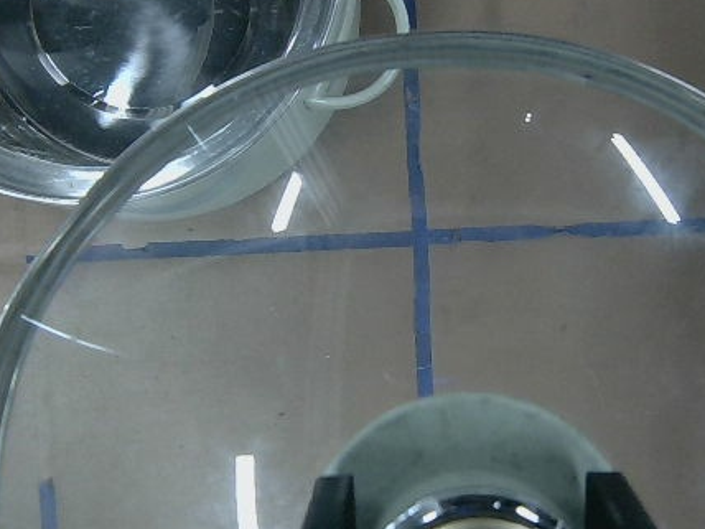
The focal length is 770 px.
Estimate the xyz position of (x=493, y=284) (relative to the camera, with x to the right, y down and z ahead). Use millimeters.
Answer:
(92, 13, 498)

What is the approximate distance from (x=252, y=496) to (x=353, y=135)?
0.244 m

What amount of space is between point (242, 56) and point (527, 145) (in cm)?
18.9

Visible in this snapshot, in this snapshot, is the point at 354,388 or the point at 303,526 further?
the point at 354,388

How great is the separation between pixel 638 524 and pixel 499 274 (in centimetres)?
37.4

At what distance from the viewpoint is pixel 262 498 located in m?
0.511

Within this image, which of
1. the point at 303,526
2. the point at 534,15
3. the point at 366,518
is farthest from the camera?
the point at 534,15

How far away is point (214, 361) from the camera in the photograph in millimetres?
507

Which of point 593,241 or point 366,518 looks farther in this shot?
point 593,241

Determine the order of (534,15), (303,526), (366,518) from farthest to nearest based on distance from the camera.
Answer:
(534,15) > (366,518) > (303,526)

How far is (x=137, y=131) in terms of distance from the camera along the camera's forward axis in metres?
0.459

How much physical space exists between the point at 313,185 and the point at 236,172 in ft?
0.329

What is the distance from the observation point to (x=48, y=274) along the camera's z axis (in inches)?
8.67

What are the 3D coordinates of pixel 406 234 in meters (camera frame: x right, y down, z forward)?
(0.035, -0.019, 0.499)

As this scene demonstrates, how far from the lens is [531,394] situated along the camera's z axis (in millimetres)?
501

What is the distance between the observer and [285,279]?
50.3cm

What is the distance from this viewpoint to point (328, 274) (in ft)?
1.646

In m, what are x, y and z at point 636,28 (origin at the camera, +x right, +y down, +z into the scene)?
(0.186, -0.155, 0.486)

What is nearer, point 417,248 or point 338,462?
point 338,462

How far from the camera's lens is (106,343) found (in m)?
0.510

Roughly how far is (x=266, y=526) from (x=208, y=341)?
0.126 metres

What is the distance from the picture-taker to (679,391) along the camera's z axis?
1.632 ft

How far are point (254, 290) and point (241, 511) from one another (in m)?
0.144
